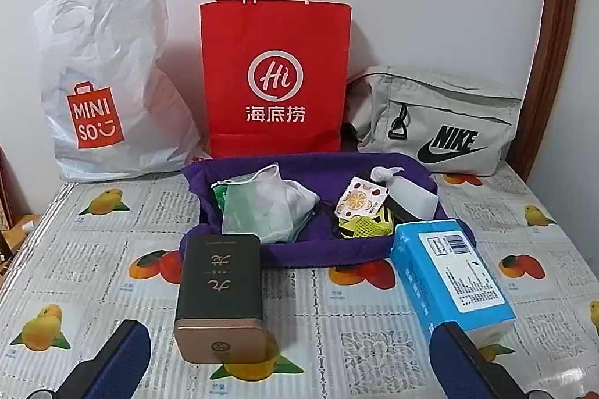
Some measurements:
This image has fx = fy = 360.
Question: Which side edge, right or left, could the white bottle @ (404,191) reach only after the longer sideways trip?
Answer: left

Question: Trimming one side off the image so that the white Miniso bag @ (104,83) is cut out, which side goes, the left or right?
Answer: left

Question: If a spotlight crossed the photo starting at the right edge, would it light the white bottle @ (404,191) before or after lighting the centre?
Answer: before

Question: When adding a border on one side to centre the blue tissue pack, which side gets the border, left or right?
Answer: right

